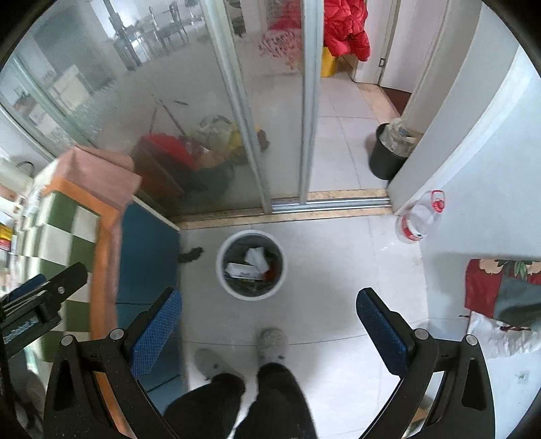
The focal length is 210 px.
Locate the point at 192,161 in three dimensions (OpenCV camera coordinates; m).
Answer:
(-0.267, -0.237, 0.664)

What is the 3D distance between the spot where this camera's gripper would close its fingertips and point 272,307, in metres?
0.859

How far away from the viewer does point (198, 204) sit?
98.8 centimetres

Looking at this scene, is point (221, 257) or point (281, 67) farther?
point (221, 257)

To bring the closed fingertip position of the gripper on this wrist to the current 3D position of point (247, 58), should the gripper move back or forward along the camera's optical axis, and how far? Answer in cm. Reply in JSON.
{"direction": "forward", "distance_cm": 20.9}

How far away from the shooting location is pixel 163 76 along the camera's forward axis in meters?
0.331

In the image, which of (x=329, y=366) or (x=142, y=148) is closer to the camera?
(x=142, y=148)

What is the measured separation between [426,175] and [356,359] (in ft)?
2.907

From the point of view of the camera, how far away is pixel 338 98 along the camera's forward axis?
131.3 cm

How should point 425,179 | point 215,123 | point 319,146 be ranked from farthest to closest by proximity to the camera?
point 319,146, point 425,179, point 215,123

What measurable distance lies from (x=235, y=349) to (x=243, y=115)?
95.4cm

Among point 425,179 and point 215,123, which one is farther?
point 425,179

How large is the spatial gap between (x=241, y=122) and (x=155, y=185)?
52.2 cm

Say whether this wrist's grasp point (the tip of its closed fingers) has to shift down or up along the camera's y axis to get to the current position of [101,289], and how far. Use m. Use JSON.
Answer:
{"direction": "down", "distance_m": 0.116}

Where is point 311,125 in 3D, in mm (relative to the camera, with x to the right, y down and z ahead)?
(123, -309, 553)

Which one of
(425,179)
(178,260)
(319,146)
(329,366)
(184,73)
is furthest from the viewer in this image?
(319,146)

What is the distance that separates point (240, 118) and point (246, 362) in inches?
38.86

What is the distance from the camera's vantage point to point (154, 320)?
79 millimetres

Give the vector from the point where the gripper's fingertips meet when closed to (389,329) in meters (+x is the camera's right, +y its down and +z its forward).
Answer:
(0.051, 0.007, -0.056)

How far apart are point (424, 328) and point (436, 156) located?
85.0cm

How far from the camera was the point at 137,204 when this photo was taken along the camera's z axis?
64.0 centimetres

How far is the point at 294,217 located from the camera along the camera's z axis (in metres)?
1.046

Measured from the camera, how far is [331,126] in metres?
1.219

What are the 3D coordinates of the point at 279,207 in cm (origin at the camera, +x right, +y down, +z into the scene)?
(5.2, -11.7, 105.4)

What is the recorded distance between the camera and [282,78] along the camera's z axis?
1.327ft

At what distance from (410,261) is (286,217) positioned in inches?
27.83

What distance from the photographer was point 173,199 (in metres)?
0.922
